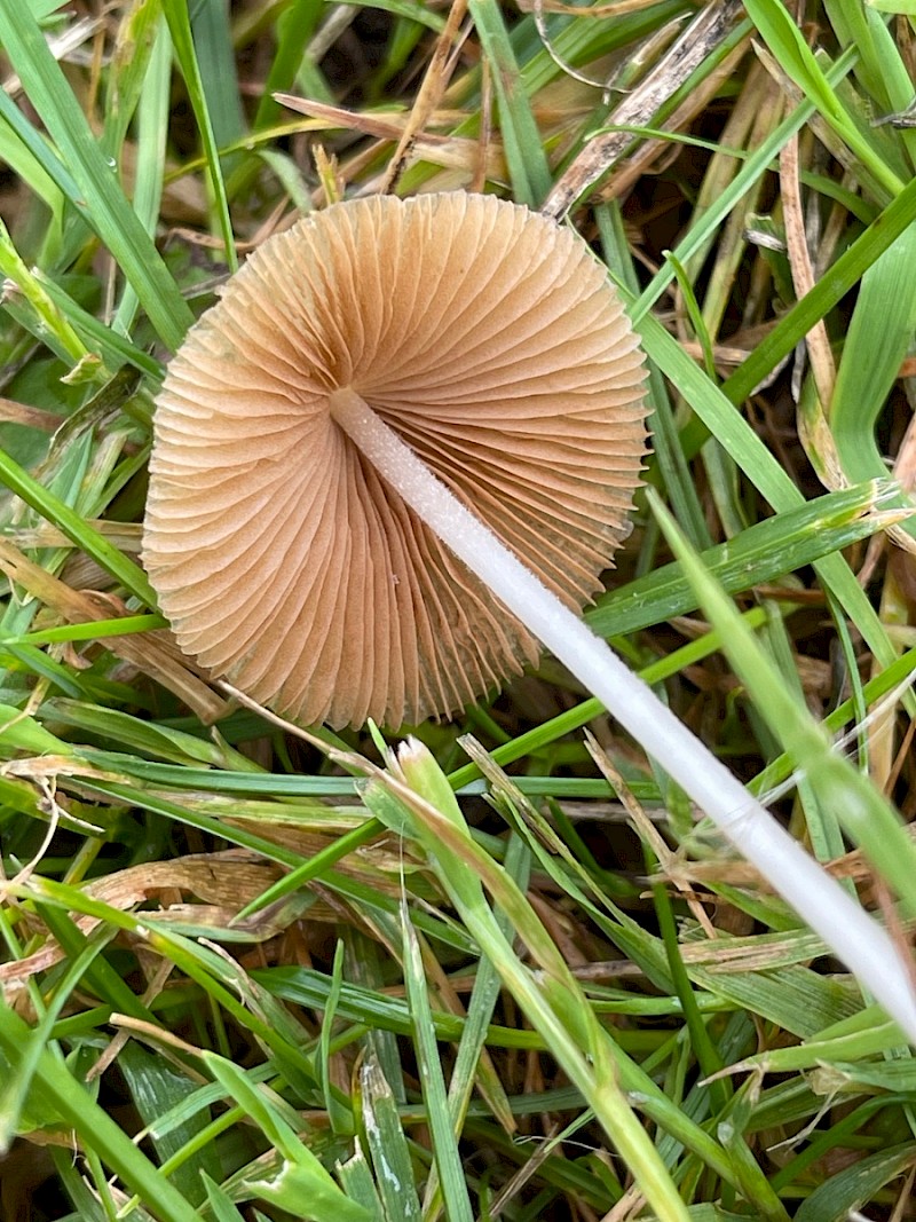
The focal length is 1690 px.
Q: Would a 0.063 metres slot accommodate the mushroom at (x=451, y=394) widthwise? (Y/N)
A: Y
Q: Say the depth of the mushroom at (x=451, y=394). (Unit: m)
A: I'd estimate 0.088 metres.
